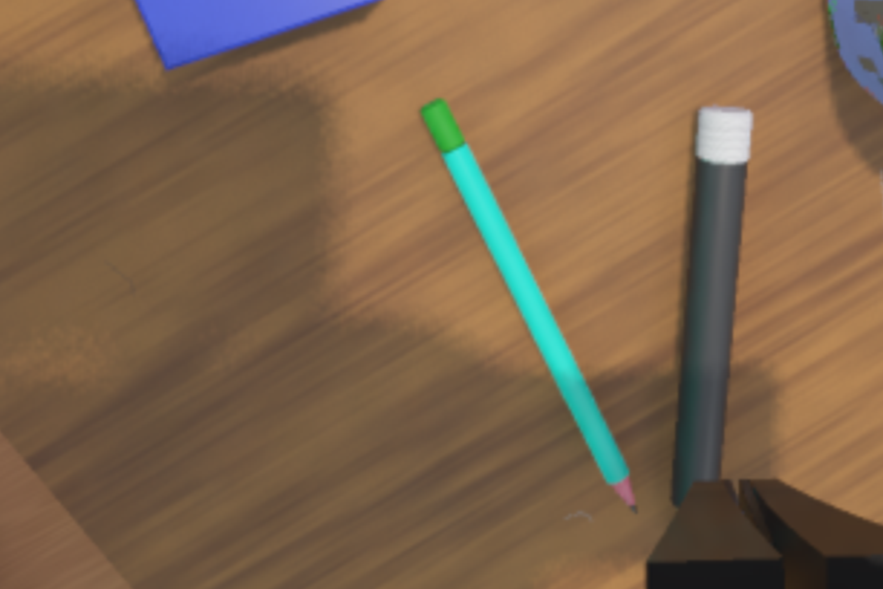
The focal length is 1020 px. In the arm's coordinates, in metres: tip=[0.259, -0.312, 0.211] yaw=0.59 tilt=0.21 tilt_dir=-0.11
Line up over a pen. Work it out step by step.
Pen: pixel (526, 295)
Where the gripper would land: (583, 236)
Error right in the image ≈ -0.018 m
Error up in the image ≈ -0.014 m
Image right, in the arm's axes = (cos(yaw), sin(yaw)) = (cos(0.59), sin(0.59)) = (0.831, 0.556)
Image up, in the arm's axes = (-sin(yaw), cos(yaw)) = (-0.556, 0.831)
Move = error right × image right + error up × image up = -0.018 × (0.831, 0.556) + (-0.014) × (-0.556, 0.831) = (-0.007, -0.022) m
Goal = tip + move = (0.259, -0.312) + (-0.007, -0.022) = (0.252, -0.334) m
Distance to move = √((-0.007)² + (-0.022)²) = 0.023 m
Lined up already (within 0.02 m)? 0.023 ≥ 0.02, so no
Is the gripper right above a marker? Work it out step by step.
Marker: pixel (711, 295)
Where the gripper would land: (583, 236)
Error right in the image ≈ 0.033 m
Error up in the image ≈ -0.015 m
Image right, in the arm's axes = (cos(yaw), sin(yaw)) = (cos(0.59), sin(0.59)) = (0.831, 0.556)
Image up, in the arm's axes = (-sin(yaw), cos(yaw)) = (-0.556, 0.831)
Move = error right × image right + error up × image up = 0.033 × (0.831, 0.556) + (-0.015) × (-0.556, 0.831) = (0.036, 0.006) m
Goal = tip + move = (0.259, -0.312) + (0.036, 0.006) = (0.295, -0.306) m
Distance to move = √(0.036² + 0.006²) = 0.036 m
Lined up (within 0.02 m)? 0.036 ≥ 0.02, so no
